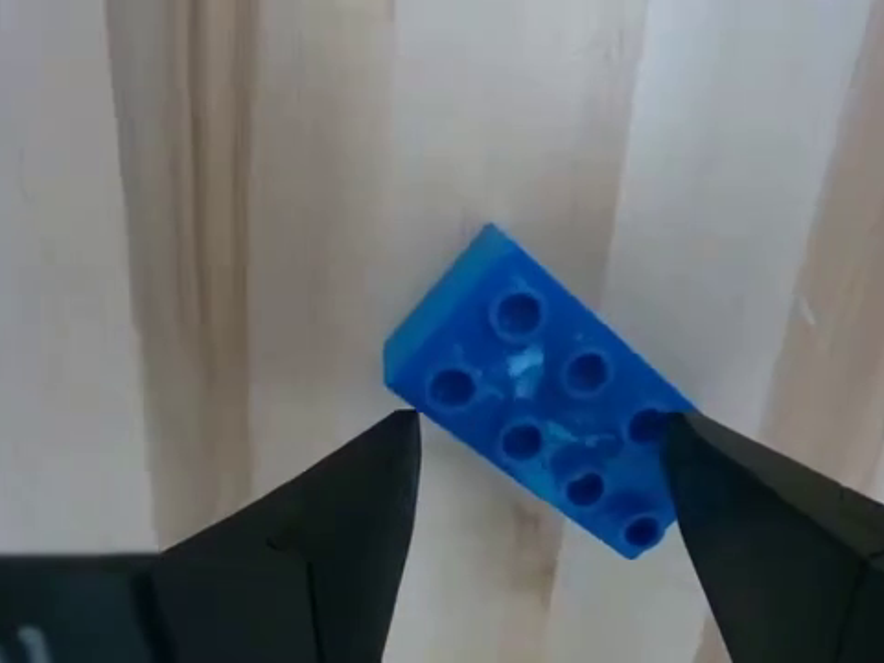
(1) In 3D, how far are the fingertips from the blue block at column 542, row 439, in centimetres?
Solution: roughly 0.3 centimetres
